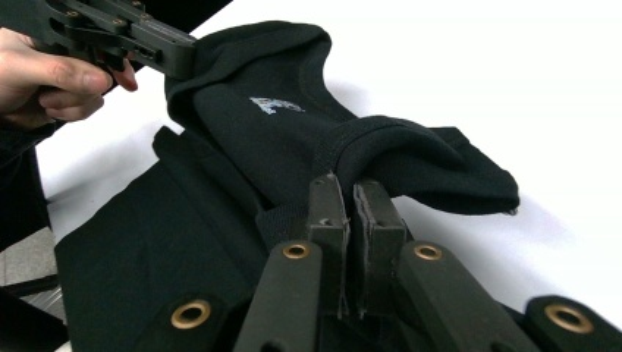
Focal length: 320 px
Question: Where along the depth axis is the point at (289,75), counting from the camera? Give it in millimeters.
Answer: 201 millimeters.

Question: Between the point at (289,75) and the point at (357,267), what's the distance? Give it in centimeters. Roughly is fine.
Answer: 15 centimeters.

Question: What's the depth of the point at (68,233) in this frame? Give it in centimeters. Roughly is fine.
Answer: 31 centimeters.

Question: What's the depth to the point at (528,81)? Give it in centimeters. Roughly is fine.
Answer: 23 centimeters.

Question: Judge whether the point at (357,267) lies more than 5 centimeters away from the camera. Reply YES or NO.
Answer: YES.

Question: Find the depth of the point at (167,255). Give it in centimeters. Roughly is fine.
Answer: 25 centimeters.

